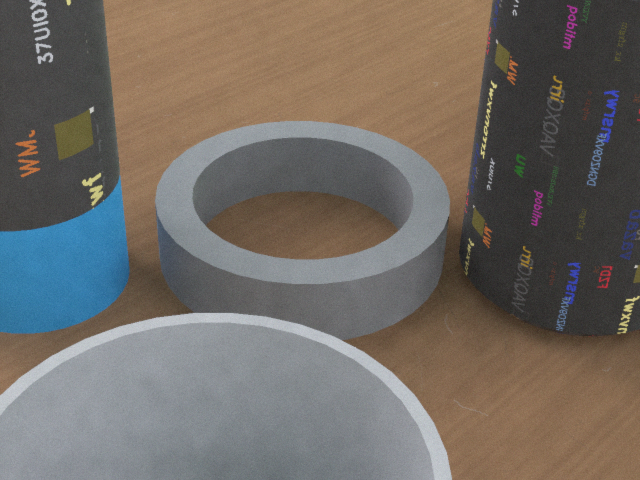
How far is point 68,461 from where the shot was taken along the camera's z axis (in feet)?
0.67

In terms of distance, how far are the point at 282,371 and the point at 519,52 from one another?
13.0cm

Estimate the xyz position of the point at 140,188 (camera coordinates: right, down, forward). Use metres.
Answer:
(-0.069, -0.020, 0.399)

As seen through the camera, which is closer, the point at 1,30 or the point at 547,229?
the point at 1,30

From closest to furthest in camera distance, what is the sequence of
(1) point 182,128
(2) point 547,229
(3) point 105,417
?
(3) point 105,417 → (2) point 547,229 → (1) point 182,128

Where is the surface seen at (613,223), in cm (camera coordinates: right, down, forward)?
(8.6, -0.5, 30.2)

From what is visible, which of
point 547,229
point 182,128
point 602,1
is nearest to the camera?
point 602,1

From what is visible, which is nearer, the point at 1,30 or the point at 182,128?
the point at 1,30

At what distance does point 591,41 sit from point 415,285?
101 mm

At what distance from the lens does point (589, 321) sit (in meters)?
0.32

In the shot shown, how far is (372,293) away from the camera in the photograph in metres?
0.32

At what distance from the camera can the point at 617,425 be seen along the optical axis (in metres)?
0.30

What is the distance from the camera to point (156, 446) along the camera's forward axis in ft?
0.71

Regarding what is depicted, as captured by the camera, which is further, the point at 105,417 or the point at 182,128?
the point at 182,128

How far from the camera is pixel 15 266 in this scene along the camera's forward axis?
1.027 ft

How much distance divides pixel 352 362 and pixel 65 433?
0.190ft

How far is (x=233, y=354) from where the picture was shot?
21.1cm

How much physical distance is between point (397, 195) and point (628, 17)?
0.419 feet

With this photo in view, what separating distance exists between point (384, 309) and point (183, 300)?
0.219ft

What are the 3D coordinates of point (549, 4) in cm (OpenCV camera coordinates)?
(6.1, -6.3, 27.6)

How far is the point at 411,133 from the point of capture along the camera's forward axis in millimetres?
439

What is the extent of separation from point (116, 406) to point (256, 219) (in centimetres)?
18.1

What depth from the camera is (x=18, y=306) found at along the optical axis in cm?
32.2
